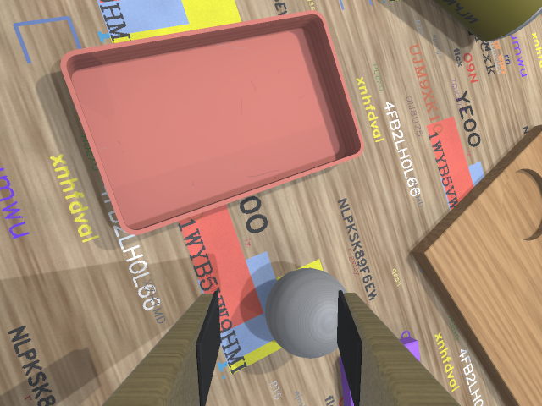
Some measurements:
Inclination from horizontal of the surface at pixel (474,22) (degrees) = 75
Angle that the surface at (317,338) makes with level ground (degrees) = 24
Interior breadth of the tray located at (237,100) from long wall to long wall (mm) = 72
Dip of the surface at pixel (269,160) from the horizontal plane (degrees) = 0
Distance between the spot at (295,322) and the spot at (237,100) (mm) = 107
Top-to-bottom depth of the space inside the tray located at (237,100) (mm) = 14
